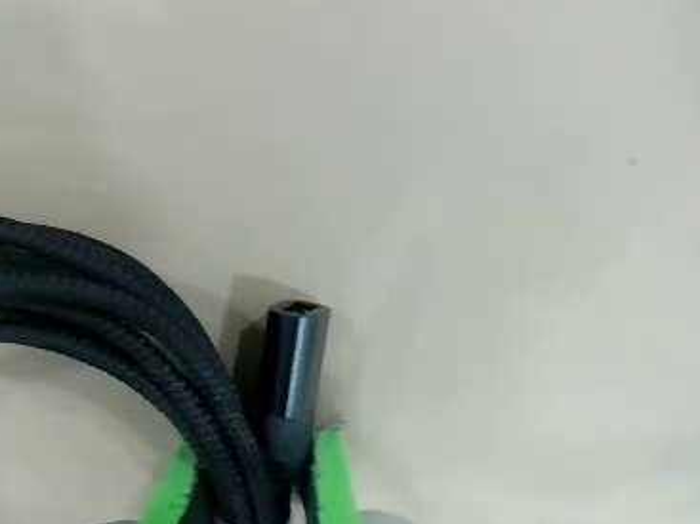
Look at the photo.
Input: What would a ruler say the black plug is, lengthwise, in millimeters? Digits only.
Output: 34
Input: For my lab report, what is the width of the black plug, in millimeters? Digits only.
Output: 12
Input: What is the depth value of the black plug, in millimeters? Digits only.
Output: 135
